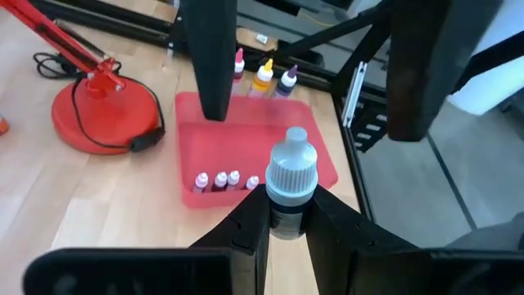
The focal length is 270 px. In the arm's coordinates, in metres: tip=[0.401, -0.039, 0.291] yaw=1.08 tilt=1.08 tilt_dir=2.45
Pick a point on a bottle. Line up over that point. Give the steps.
Bottle: at (284, 87)
Where the gripper would land: (288, 196)
Offset right in the image ≈ 0.102 m
Offset up in the image ≈ 0.366 m
Image right, in the arm's axes = (cos(yaw), sin(yaw)) = (cos(1.08), sin(1.08)) = (0.471, 0.882)
Image up, in the arm's axes = (-sin(yaw), cos(yaw)) = (-0.882, 0.471)
Move = offset right × image right + offset up × image up = 0.102 × (0.471, 0.882) + 0.366 × (-0.882, 0.471) = (-0.275, 0.262) m
Goal = tip + move = (0.401, -0.039) + (-0.275, 0.262) = (0.126, 0.223) m
Distance to move = √((-0.275)² + 0.262²) = 0.380 m
Lined up before moving (within 0.02 m)? 0.380 ≥ 0.02, so no
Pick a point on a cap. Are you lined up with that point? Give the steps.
Cap: at (291, 175)
Where the gripper would land: (288, 196)
Offset right in the image ≈ -0.012 m
Offset up in the image ≈ -0.010 m (measured parallel to the ground, though from here the point appears above the landing spot)
Image right, in the arm's axes = (cos(yaw), sin(yaw)) = (cos(1.08), sin(1.08)) = (0.471, 0.882)
Image up, in the arm's axes = (-sin(yaw), cos(yaw)) = (-0.882, 0.471)
Move = offset right × image right + offset up × image up = -0.012 × (0.471, 0.882) + (-0.010) × (-0.882, 0.471) = (0.003, -0.015) m
Goal = tip + move = (0.401, -0.039) + (0.003, -0.015) = (0.404, -0.054) m
Distance to move = √(0.003² + (-0.015)²) = 0.015 m
Lined up (within 0.02 m)? 0.015 < 0.02, so yes
